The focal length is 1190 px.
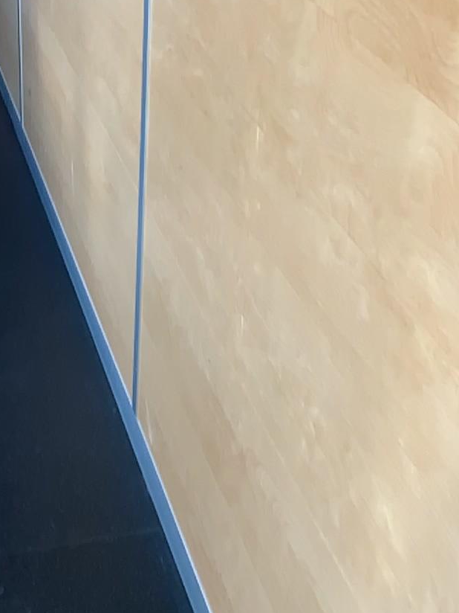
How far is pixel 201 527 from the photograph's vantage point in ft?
6.54

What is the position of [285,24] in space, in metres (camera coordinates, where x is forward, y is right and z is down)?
(1.41, 0.07, -0.34)

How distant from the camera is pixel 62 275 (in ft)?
10.2

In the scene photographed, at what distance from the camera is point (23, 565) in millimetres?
2189

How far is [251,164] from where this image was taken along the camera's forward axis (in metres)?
1.58

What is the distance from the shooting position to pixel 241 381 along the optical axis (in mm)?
1715

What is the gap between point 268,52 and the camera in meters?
1.47

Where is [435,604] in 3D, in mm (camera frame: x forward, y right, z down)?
(1156, 198, 284)

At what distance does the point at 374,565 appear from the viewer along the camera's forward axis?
1300 mm

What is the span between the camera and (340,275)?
132 cm

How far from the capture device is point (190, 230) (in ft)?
6.29

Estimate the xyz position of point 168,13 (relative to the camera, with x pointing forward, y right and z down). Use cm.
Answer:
(195, -10, -48)
